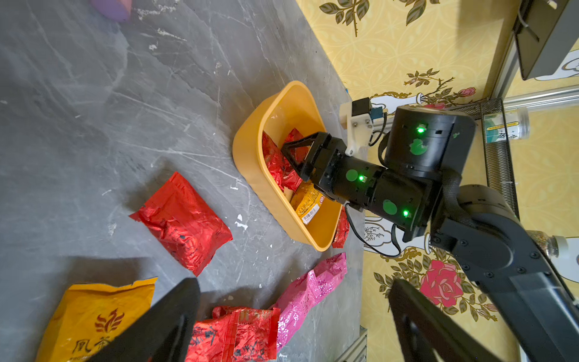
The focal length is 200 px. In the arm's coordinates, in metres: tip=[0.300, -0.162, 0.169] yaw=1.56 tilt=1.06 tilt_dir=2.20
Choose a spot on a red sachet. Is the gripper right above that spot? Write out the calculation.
Red sachet: at (175, 214)
Where the gripper would land: (145, 242)
Error right in the picture: about 0.013 m
Error up in the picture: about 0.025 m
Picture right, in the arm's axes = (cos(yaw), sin(yaw)) = (cos(1.56), sin(1.56)) = (0.011, 1.000)
Picture up, in the arm's axes = (-sin(yaw), cos(yaw)) = (-1.000, 0.011)
Move = error right * picture right + error up * picture up = 0.013 * (0.011, 1.000) + 0.025 * (-1.000, 0.011) = (-0.025, 0.013) m
Goal = tip + move = (0.300, -0.162) + (-0.025, 0.013) = (0.275, -0.149) m
Length of the move = sqrt((-0.025)^2 + 0.013^2) = 0.028 m
Lined up (within 0.02 m)? 0.028 >= 0.02, so no
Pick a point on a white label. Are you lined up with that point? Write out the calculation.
White label: at (314, 209)
Where the gripper would land: (145, 242)
Error right in the picture: about 0.257 m
Error up in the picture: about 0.014 m
Picture right, in the arm's axes = (cos(yaw), sin(yaw)) = (cos(1.56), sin(1.56)) = (0.011, 1.000)
Picture up, in the arm's axes = (-sin(yaw), cos(yaw)) = (-1.000, 0.011)
Move = error right * picture right + error up * picture up = 0.257 * (0.011, 1.000) + 0.014 * (-1.000, 0.011) = (-0.011, 0.257) m
Goal = tip + move = (0.300, -0.162) + (-0.011, 0.257) = (0.289, 0.095) m
Length of the move = sqrt((-0.011)^2 + 0.257^2) = 0.257 m
Lined up (within 0.02 m)? 0.257 >= 0.02, so no
